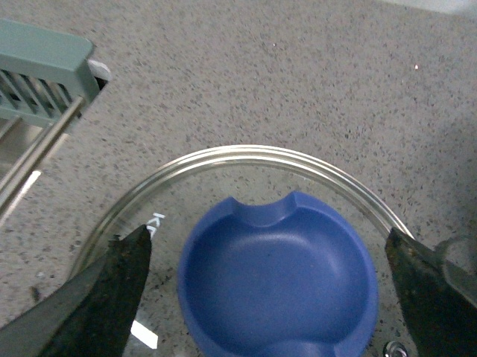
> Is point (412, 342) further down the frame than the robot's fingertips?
yes
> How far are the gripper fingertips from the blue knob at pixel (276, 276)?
13 mm
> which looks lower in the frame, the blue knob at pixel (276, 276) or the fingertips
the blue knob at pixel (276, 276)
